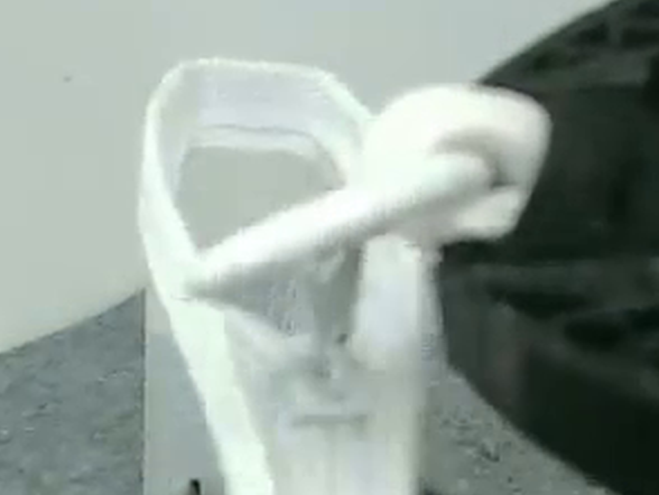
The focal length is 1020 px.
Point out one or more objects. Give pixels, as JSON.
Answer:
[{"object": "white knot", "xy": [460, 157]}]

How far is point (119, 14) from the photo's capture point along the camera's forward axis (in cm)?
44.8

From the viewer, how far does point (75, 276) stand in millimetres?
463

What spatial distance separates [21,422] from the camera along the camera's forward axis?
32.8 centimetres

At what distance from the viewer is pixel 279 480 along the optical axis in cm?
11.7

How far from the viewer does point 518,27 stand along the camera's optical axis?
0.572 metres

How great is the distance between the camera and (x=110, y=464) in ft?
1.029

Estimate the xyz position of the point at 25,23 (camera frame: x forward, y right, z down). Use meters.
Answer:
(0.423, -0.125, -0.092)

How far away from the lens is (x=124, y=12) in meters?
0.449

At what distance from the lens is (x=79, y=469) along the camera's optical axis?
1.022 ft
